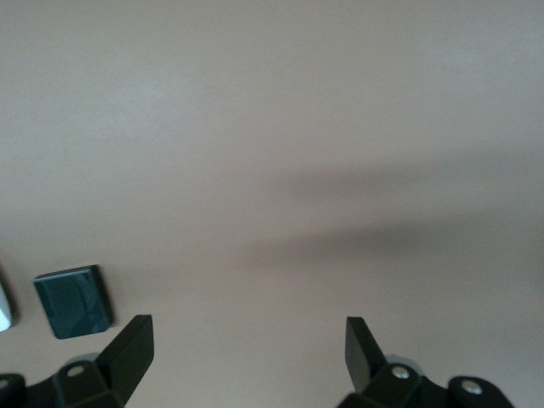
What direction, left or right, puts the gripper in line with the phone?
Left!
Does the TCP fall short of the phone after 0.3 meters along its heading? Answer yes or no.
no
